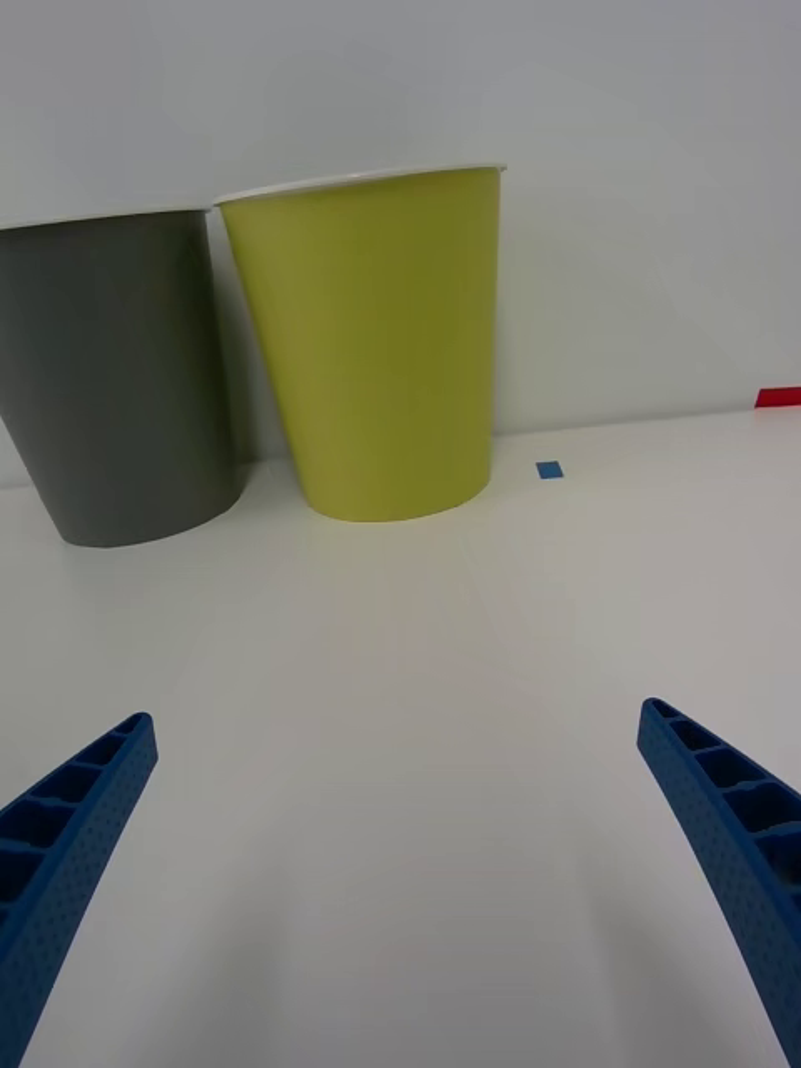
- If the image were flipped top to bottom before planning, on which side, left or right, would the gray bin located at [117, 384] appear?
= left
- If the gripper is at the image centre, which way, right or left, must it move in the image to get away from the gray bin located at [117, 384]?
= right
